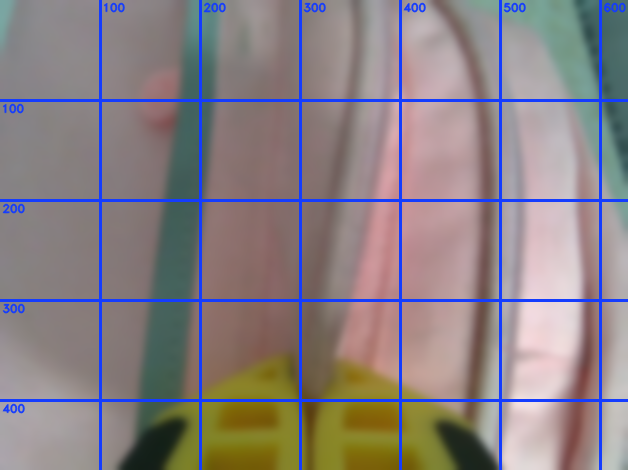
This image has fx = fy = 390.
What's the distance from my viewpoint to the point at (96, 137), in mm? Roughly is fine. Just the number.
129

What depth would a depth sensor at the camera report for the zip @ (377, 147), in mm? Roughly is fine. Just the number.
85

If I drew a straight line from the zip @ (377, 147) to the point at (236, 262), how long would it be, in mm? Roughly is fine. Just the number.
54

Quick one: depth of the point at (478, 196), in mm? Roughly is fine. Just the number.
110

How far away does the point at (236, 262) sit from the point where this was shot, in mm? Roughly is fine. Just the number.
115

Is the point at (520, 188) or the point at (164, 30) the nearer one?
point at (520, 188)

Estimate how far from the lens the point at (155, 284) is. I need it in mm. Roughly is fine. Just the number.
114

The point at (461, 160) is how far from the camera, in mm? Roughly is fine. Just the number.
111

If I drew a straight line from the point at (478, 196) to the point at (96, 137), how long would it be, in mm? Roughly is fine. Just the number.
123

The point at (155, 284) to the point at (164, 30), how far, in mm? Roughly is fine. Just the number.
86

